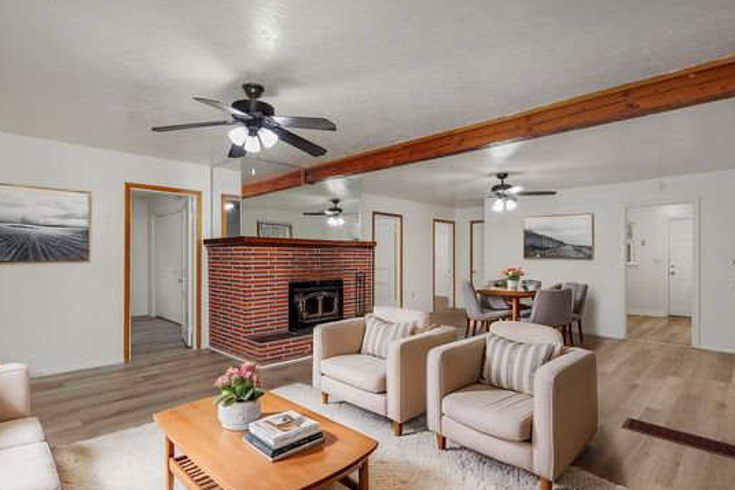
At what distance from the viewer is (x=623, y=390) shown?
3765mm

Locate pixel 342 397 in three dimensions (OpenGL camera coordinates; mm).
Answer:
(-198, -1199, -3100)

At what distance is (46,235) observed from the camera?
13.0ft

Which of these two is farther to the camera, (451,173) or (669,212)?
(669,212)

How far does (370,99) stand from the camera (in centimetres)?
305

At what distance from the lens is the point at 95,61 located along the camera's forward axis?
2370 millimetres

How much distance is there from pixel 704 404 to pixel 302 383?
11.4ft

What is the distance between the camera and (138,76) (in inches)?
102

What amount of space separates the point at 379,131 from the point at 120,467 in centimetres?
325

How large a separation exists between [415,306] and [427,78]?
6.00m

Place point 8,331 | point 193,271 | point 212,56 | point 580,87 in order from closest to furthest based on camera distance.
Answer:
point 212,56 → point 580,87 → point 8,331 → point 193,271

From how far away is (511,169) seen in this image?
17.4 feet

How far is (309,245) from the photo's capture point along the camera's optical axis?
17.3 feet

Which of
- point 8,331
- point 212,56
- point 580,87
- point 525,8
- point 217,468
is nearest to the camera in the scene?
point 217,468

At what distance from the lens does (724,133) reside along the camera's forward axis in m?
3.82

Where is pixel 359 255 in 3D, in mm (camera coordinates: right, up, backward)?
(-134, -171, -6033)

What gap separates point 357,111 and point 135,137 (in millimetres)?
2322

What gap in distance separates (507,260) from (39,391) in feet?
22.5

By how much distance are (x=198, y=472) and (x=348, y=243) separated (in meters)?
4.00

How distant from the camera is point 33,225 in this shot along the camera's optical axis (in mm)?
3871

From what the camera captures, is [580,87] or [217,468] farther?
[580,87]

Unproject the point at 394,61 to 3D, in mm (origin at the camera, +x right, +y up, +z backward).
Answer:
(161, 1108, -2462)

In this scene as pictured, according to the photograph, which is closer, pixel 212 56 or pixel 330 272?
pixel 212 56
